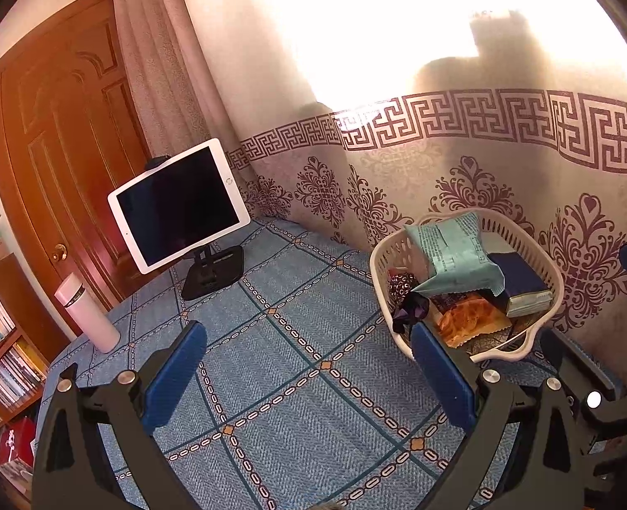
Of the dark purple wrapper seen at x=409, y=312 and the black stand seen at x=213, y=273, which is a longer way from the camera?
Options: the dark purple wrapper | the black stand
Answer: the black stand
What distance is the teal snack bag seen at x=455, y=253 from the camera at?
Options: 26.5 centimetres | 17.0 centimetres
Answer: 17.0 centimetres
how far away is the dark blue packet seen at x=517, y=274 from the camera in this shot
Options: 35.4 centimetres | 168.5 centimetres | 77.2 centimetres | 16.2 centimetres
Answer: 16.2 centimetres
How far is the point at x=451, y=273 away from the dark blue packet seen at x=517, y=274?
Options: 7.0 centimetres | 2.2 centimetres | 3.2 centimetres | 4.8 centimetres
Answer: 7.0 centimetres
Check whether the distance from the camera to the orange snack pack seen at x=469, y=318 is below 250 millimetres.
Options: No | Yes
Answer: Yes
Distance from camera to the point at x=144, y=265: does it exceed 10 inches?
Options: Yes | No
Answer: Yes
